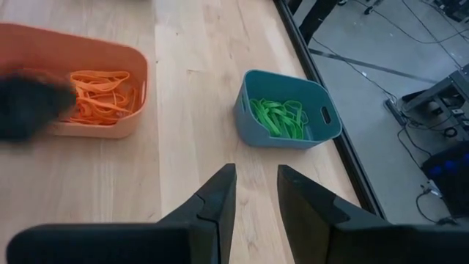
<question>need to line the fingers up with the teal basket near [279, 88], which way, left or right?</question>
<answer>Right</answer>
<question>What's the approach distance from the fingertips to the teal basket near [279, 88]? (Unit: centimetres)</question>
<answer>28.6 centimetres</answer>
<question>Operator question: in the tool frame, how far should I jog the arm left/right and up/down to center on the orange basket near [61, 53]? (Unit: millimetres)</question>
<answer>Left: 207 millimetres and up: 46 millimetres</answer>
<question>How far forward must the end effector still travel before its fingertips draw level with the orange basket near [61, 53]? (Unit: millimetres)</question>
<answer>183 millimetres</answer>
